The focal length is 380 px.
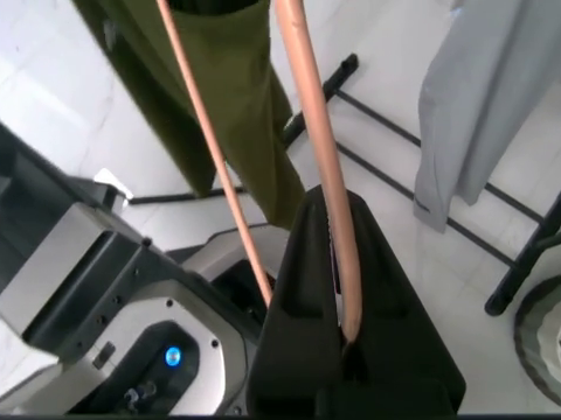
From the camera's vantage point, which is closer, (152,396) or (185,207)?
(152,396)

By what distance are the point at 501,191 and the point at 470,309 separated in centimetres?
33.3

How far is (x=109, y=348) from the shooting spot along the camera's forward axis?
376 millimetres

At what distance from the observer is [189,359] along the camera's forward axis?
0.369 metres

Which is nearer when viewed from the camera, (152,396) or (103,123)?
(152,396)

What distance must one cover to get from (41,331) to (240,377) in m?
0.214

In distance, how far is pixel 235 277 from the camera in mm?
799

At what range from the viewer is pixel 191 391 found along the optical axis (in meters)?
0.350

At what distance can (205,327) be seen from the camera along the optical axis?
14.19 inches

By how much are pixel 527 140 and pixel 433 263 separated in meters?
0.447

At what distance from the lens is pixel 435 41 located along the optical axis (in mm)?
1156

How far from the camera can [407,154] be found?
1072mm

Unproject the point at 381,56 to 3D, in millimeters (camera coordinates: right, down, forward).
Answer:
(322, -488, 1174)

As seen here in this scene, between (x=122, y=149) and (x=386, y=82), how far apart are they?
865 mm

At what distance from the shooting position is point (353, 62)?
1150 mm

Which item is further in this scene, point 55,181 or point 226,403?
point 55,181

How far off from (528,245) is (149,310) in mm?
961

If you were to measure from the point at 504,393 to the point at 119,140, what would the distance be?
51.65 inches

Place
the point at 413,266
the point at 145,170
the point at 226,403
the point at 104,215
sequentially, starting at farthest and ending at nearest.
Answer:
the point at 145,170, the point at 413,266, the point at 104,215, the point at 226,403

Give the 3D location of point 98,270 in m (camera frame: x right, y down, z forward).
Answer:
(-0.188, 0.063, 0.399)

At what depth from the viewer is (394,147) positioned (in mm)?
1084

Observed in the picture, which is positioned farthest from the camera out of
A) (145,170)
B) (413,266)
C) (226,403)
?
(145,170)

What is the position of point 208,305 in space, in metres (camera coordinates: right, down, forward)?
(-0.071, 0.096, 0.382)
